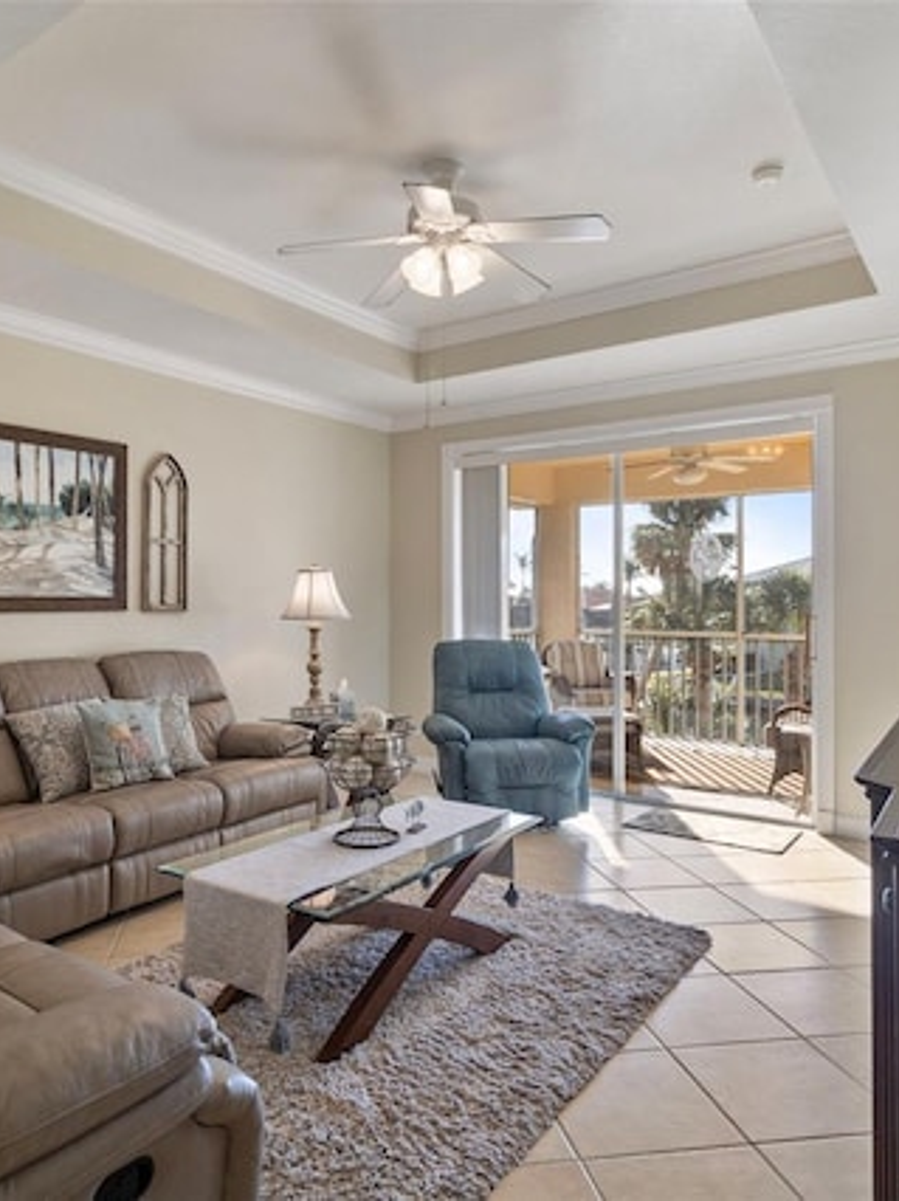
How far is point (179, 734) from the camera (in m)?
3.89
